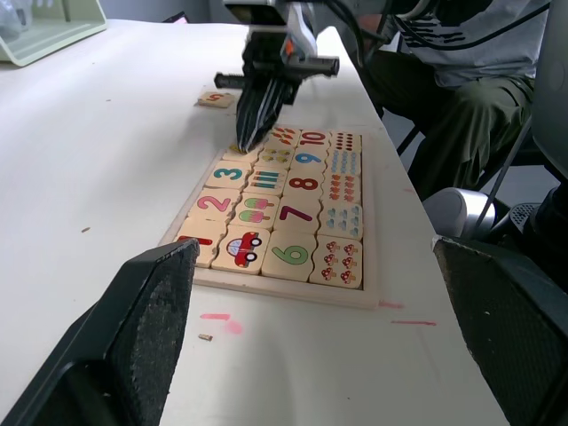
From where this photo was taken, how far away is the spot at pixel [510, 379], in cm? About 6.9 centimetres
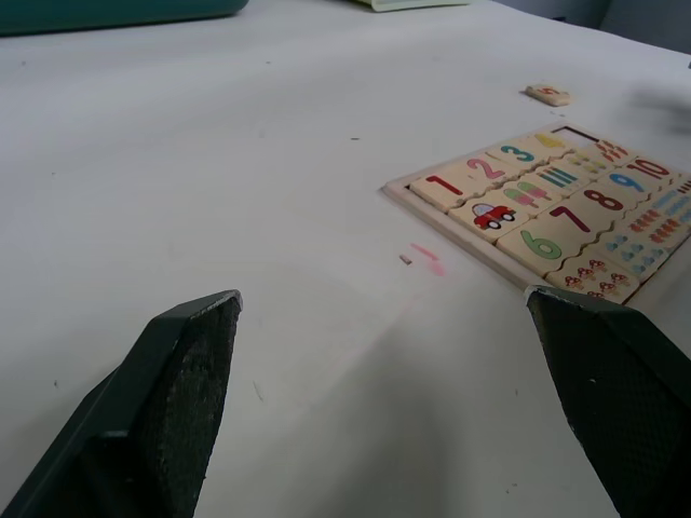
From where this photo was taken, how far away is the spot at pixel [518, 480], in cm? About 11.6 centimetres
